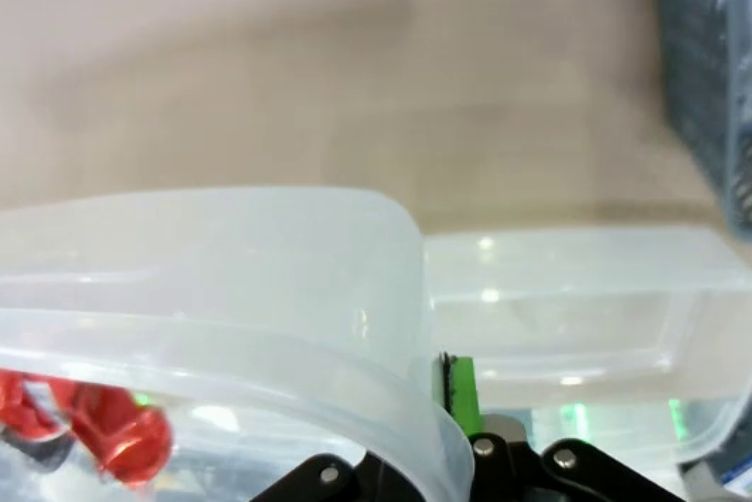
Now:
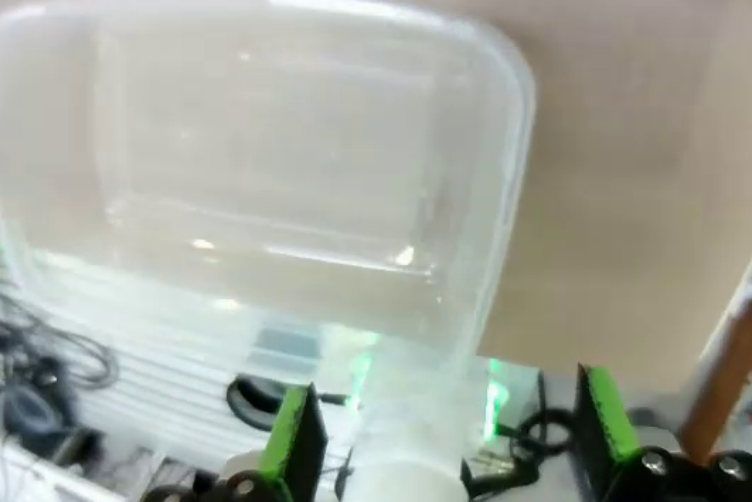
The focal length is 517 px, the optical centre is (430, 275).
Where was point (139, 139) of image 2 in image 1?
[439, 326]
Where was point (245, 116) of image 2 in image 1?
[541, 299]
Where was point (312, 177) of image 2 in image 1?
[593, 327]
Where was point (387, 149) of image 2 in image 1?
[646, 301]
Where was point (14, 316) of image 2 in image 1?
[215, 439]
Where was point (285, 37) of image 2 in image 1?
[573, 244]
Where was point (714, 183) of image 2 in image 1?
out of view
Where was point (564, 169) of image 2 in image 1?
out of view
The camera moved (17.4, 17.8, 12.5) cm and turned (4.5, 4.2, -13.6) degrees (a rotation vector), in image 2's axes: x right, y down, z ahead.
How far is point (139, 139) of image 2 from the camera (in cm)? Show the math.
In image 1: (439, 326)
Lens distortion: too large to triangulate
Estimated depth: about 32.9 cm
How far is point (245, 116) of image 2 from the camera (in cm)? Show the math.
In image 1: (541, 299)
Lens distortion: too large to triangulate
Estimated depth: about 31.5 cm
